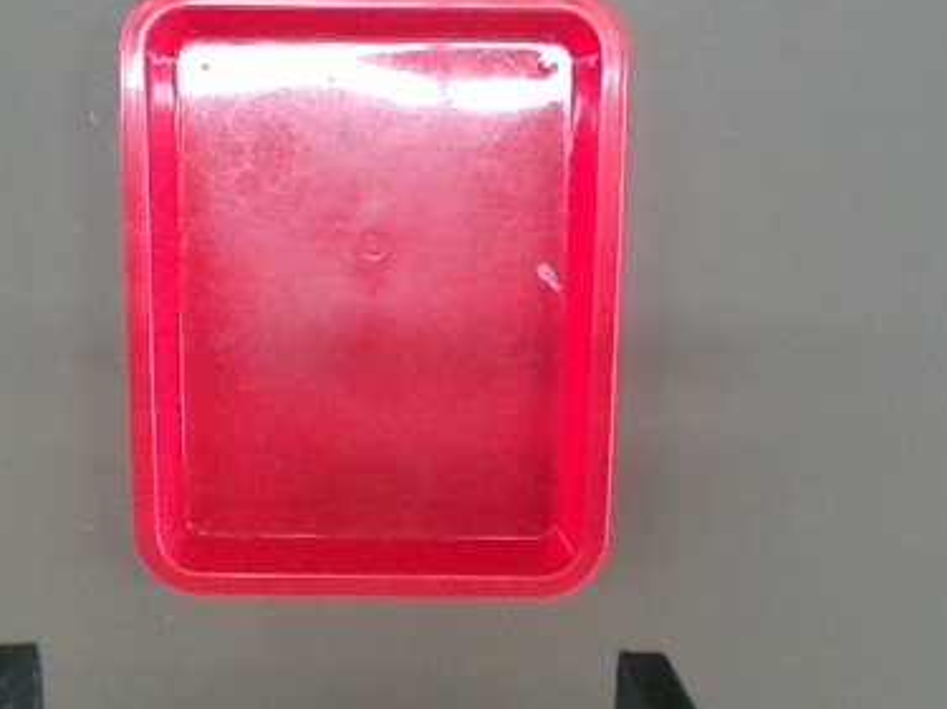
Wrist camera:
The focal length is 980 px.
Question: Along the gripper's forward direction, how far do the fingertips have left to the plain tray @ (375, 291)? A rough figure will do.
Answer: About 0.39 metres along the axis.

Question: To get the plain tray @ (375, 291) straight ahead of the gripper, up or down in its camera view?
Answer: Up, as the camera sees it.

